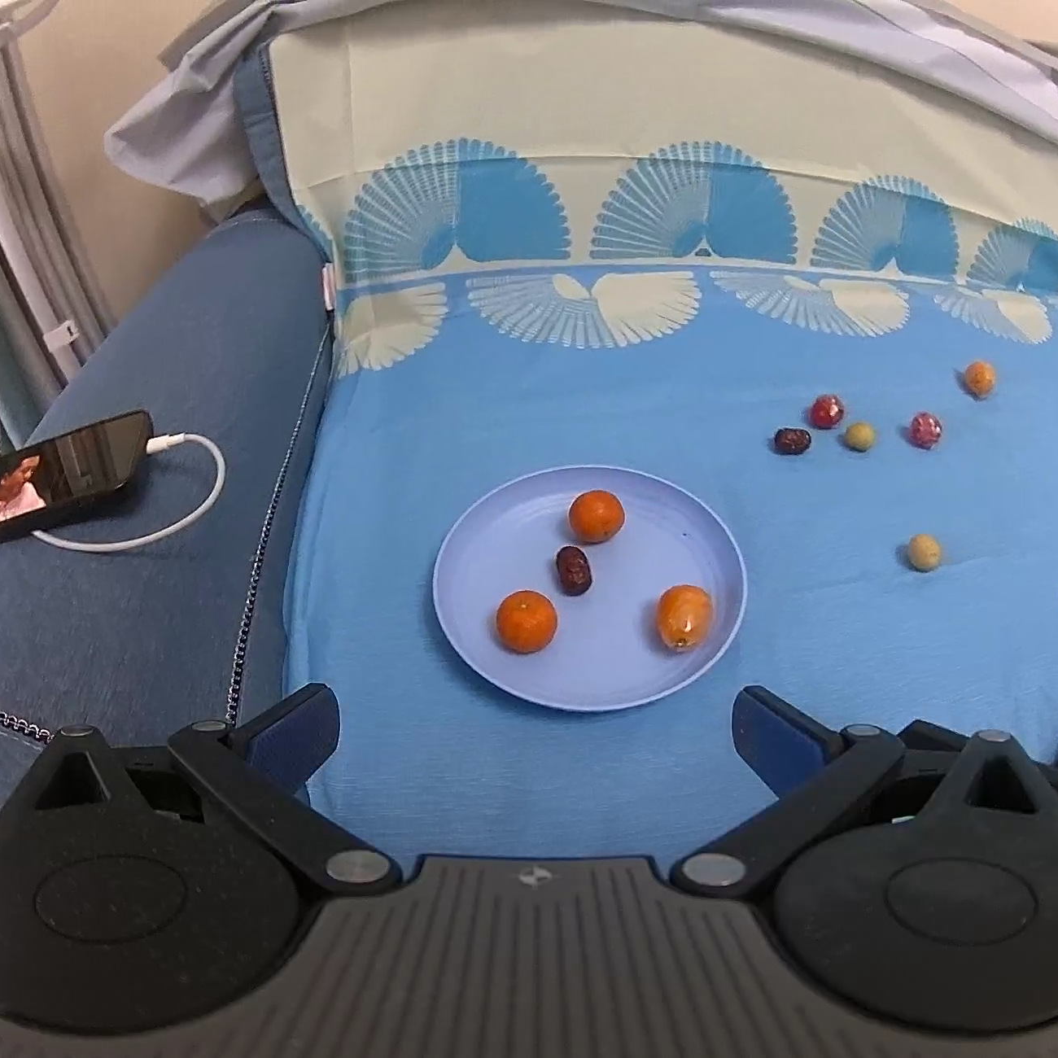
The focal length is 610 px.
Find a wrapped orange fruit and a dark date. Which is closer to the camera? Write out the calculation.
Wrapped orange fruit: at (683, 618), depth: about 34.6 cm
Dark date: at (574, 570), depth: about 38.9 cm
Compare the depths: 34.6 < 38.9
Answer: wrapped orange fruit
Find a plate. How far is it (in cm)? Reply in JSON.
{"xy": [693, 668], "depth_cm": 34.0}
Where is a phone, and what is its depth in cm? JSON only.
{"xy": [41, 483], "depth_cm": 25.2}
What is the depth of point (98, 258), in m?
0.739
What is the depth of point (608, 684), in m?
0.350
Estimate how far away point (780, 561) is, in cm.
40.7
